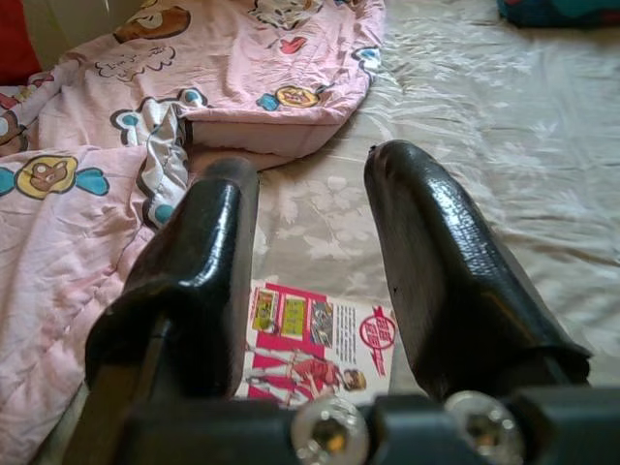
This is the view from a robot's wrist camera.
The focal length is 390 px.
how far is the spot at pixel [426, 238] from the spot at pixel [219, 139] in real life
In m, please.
Approximately 0.544 m
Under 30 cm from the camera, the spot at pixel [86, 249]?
No
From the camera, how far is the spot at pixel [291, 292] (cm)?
Approximately 44.2 cm
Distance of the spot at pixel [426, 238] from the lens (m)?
Approximately 0.068 m
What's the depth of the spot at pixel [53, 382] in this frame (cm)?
Approximately 36.9 cm
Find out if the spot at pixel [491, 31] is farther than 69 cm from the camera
Yes
